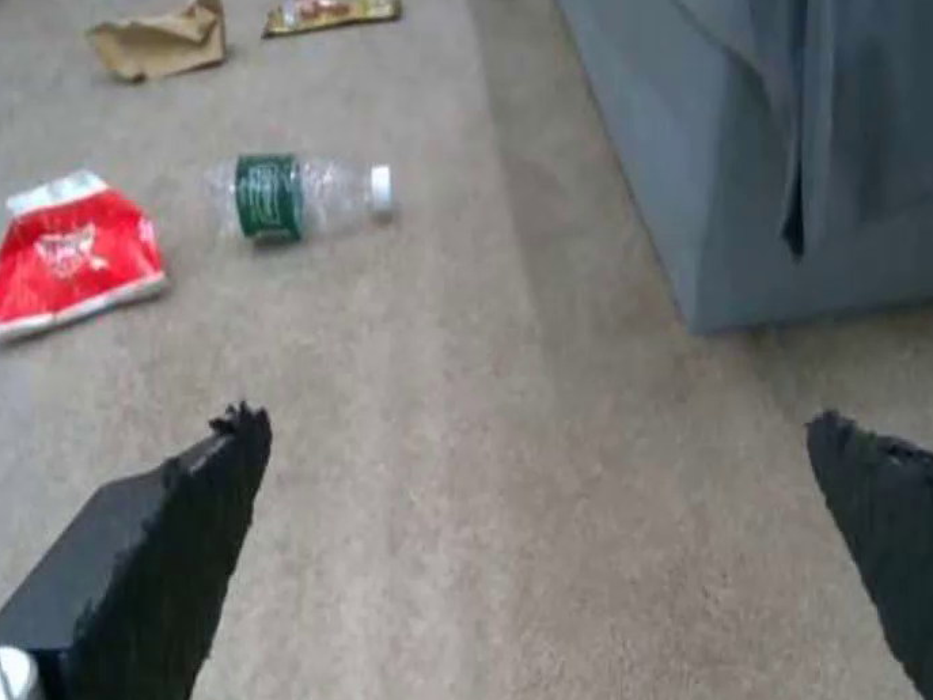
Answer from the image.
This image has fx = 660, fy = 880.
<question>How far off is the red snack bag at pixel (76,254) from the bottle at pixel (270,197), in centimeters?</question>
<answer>The distance is about 18.5 cm.</answer>
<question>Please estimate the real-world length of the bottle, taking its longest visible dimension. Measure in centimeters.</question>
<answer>That's around 17.2 cm.</answer>
